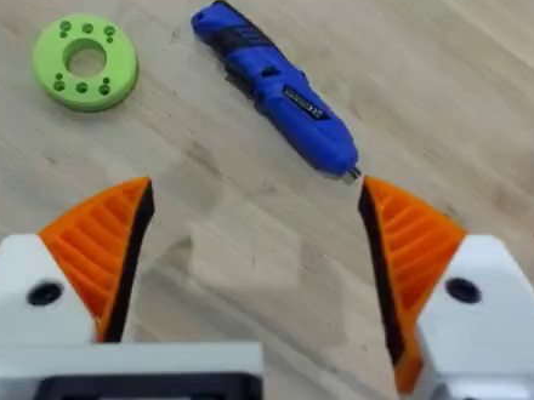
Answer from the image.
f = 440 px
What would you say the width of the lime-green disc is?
About 3.5 inches

